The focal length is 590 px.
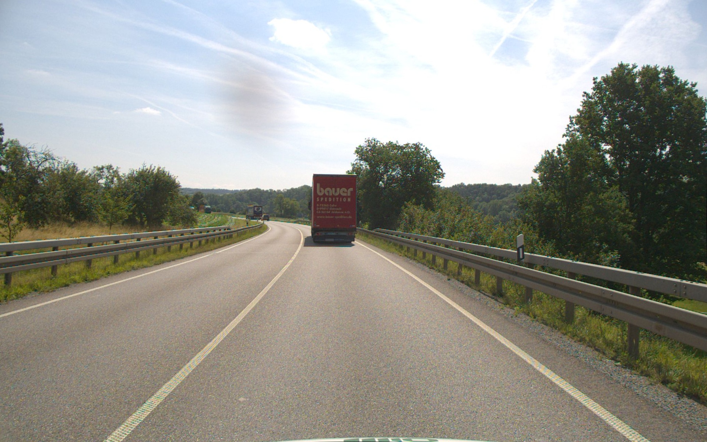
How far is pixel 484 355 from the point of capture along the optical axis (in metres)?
6.40

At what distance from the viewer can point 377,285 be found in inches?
522

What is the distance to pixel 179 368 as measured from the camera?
5.96 metres

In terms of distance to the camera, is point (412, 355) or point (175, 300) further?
point (175, 300)

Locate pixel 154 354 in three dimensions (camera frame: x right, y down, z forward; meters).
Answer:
(-2.22, 1.42, 6.44)

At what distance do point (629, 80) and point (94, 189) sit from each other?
53359 millimetres

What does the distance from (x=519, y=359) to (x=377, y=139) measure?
5517 centimetres

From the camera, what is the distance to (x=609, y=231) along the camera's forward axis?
38560mm

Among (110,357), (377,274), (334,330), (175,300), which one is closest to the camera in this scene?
(110,357)

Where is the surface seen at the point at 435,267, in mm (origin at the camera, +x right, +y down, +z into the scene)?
(2355, 1492, 18450)

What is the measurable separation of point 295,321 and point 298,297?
262 cm

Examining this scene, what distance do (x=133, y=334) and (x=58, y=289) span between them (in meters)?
5.53

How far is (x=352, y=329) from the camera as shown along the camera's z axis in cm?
793

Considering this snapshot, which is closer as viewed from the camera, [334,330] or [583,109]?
[334,330]

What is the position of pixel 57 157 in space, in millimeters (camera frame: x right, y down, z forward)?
(-26753, -5067, 52734)

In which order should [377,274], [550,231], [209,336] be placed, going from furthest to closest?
[550,231]
[377,274]
[209,336]

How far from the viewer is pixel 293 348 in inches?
270

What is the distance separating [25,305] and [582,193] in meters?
37.0

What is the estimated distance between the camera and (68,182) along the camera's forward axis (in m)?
61.8

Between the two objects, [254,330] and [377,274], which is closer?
[254,330]

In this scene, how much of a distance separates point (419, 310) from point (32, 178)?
50.4 m

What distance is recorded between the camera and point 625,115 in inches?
2116

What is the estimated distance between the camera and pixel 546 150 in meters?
41.9
